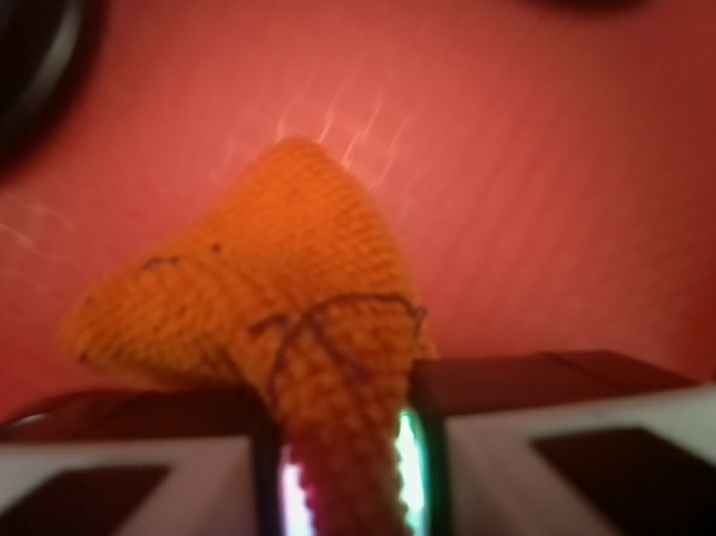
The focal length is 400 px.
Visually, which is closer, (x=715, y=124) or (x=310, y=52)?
(x=310, y=52)

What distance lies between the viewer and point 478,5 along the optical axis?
97mm

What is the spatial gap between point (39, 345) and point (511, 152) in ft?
0.40

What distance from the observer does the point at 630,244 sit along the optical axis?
10.7 centimetres

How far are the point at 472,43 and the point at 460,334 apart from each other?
0.07 meters

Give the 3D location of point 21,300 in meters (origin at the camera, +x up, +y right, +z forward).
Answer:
(-0.007, -0.075, 0.083)

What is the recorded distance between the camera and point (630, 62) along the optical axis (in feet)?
0.34

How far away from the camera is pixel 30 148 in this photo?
8.1 centimetres

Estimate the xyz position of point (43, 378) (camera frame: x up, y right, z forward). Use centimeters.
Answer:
(-2.5, -7.1, 8.4)

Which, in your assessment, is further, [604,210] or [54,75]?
[604,210]

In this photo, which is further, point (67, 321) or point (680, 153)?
point (680, 153)

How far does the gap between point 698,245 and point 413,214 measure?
88 mm

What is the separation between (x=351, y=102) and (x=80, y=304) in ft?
0.25

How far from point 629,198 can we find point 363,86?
0.254 ft

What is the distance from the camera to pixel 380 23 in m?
0.09

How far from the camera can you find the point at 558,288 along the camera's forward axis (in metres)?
0.10

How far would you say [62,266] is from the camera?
0.08 meters

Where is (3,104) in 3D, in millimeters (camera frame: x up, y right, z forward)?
(33, -72, 72)

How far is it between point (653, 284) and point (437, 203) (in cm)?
6.8

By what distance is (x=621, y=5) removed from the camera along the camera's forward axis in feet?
0.34

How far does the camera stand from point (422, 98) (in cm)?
9.5
